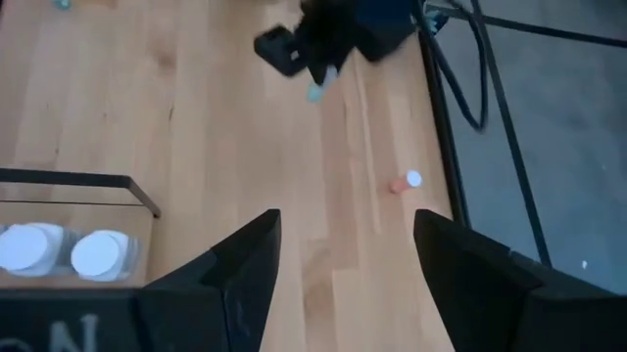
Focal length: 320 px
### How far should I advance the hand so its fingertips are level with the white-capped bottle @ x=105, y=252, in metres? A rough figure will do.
0.16

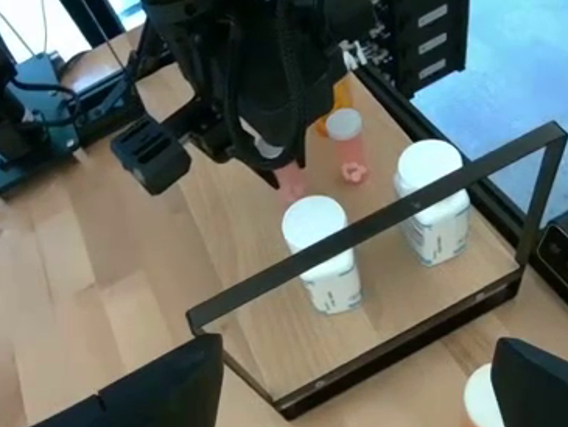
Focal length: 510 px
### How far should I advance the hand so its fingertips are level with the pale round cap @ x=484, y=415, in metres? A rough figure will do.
0.15

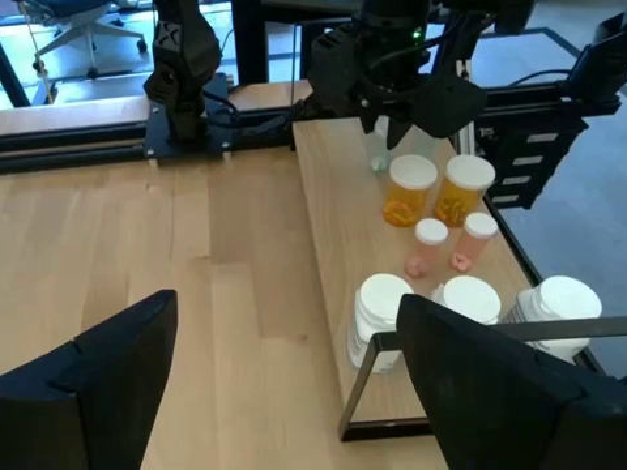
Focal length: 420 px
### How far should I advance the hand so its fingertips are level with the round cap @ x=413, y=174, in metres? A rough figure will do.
0.32

